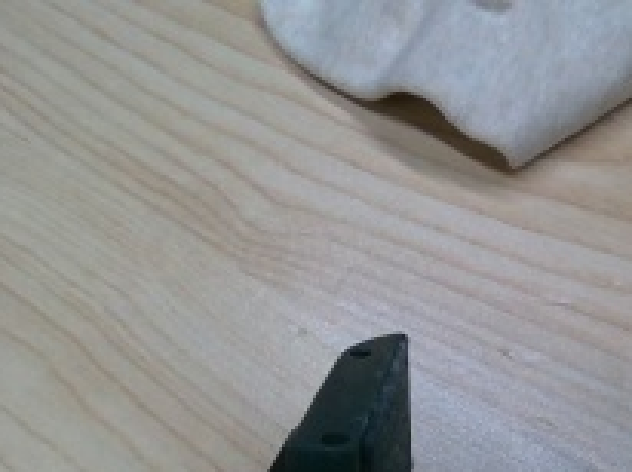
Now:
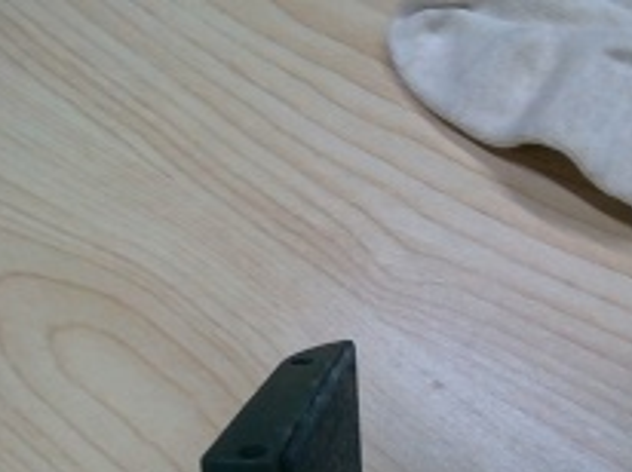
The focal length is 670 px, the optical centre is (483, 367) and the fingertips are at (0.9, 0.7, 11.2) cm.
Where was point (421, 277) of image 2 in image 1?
[289, 229]
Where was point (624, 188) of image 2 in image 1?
[488, 132]
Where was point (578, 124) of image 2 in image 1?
[441, 70]
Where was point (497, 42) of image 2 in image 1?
out of view
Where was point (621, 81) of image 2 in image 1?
[487, 29]
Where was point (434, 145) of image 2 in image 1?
[304, 101]
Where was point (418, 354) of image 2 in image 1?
[283, 302]
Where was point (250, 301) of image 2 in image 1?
[108, 260]
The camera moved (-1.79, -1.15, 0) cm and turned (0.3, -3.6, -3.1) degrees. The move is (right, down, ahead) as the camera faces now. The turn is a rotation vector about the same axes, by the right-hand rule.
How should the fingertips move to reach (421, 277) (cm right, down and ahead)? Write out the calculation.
In image 1: (289, 229)
Lens distortion: small
Corrected for the turn = (289, 229) rotated by (-0.3, 3.6, 3.1) degrees = (342, 226)
Parallax in x = 342 - 421 = -79 px
Pixels from centre = 342 - 483 = -141 px
Depth = (focal length * move right - pixels from centre * move ahead) / parallax = (670 * (-1.79) - (-141) * 0) / (-79) = (-1199.3 - 0) / (-79) = -1199.3 / (-79) = 15.2 cm
Right of the camera = (x - centre x) * depth / focal length = (421 - 483) * 15.2 / 670 = -1.4 cm
Down from the camera = (y - centre y) * depth / focal length = (277 - 367) * 15.2 / 670 = -2.0 cm
Offset = (right, down, depth) - fingertips = (-1.4, -2.0, 15.2) - (0.9, 0.7, 11.2) = (-2.3, -2.7, 4.0) cm
If I closed now, would that point be between the fingertips? no
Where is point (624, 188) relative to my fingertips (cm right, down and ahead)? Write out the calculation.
In image 1: (488, 132)
Lens distortion: small
Corrected for the turn = (488, 132) rotated by (-0.3, 3.6, 3.1) degrees = (543, 137)
Parallax in x = 543 - 624 = -81 px
Pixels from centre = 543 - 483 = 60 px
Depth = (focal length * move right - pixels from centre * move ahead) / parallax = (670 * (-1.79) - 60 * 0) / (-81) = (-1199.3 - 0) / (-81) = -1199.3 / (-81) = 14.8 cm
Right of the camera = (x - centre x) * depth / focal length = (624 - 483) * 14.8 / 670 = 3.1 cm
Down from the camera = (y - centre y) * depth / focal length = (188 - 367) * 14.8 / 670 = -4.0 cm
Offset = (right, down, depth) - fingertips = (3.1, -4.0, 14.8) - (0.9, 0.7, 11.2) = (2.2, -4.7, 3.6) cm
If I closed now, would that point be between the fingertips? no
